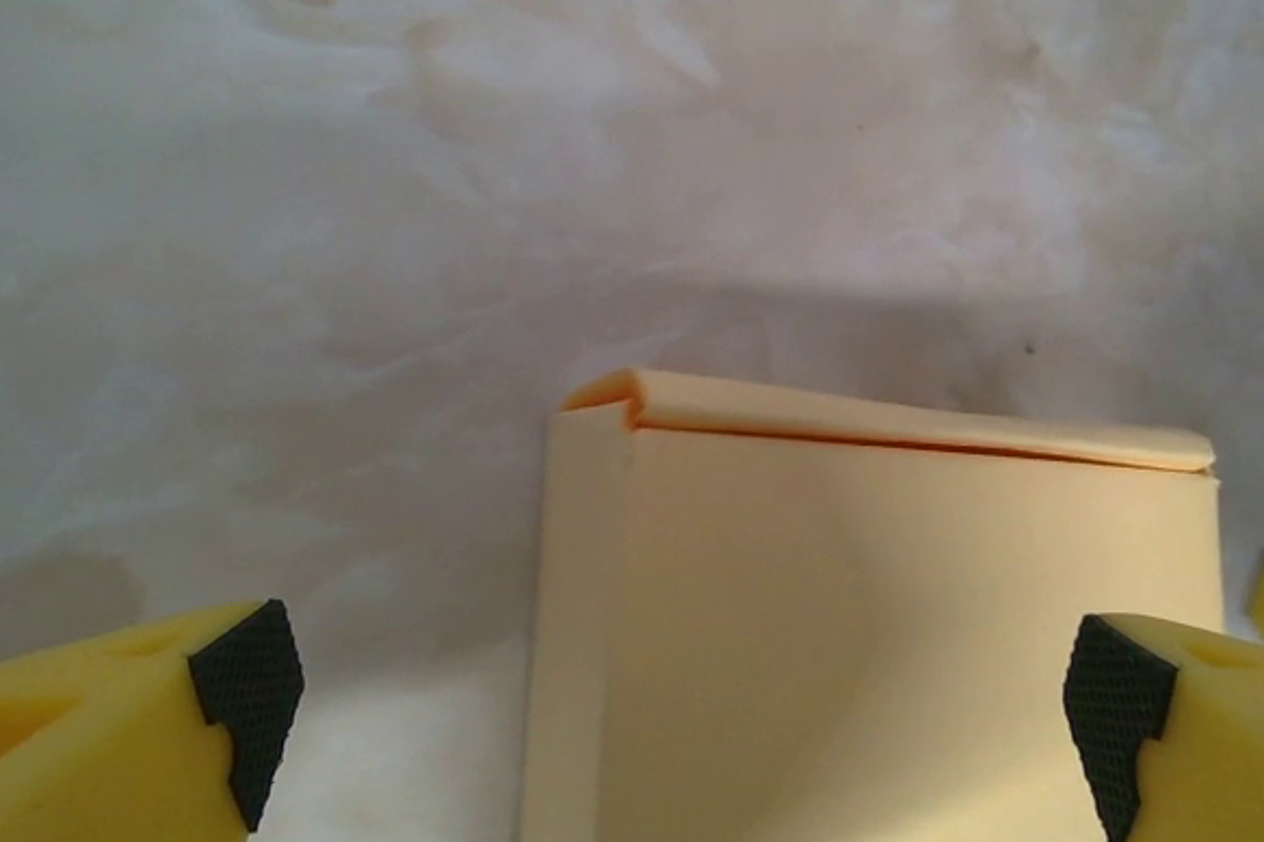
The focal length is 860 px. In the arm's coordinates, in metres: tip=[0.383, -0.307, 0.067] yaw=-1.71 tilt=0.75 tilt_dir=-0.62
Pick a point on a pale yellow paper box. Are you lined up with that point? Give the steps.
Pale yellow paper box: pixel (812, 602)
Going straight down, the gripper lands at: (660, 642)
Offset right in the image ≈ 0.021 m
Offset up in the image ≈ 0.004 m
Image right, in the arm's axes = (cos(yaw), sin(yaw)) = (cos(-1.71), sin(-1.71)) = (-0.139, -0.990)
Image up, in the arm's axes = (-sin(yaw), cos(yaw)) = (0.990, -0.139)
Move = offset right * image right + offset up * image up = 0.021 * (-0.139, -0.990) + 0.004 * (0.990, -0.139) = (0.001, -0.021) m
Target = tip + move = (0.383, -0.307) + (0.001, -0.021) = (0.384, -0.328) m
Length of the move = sqrt(0.001^2 + (-0.021)^2) = 0.021 m
Lined up (within 0.02 m)? 0.021 >= 0.02, so no
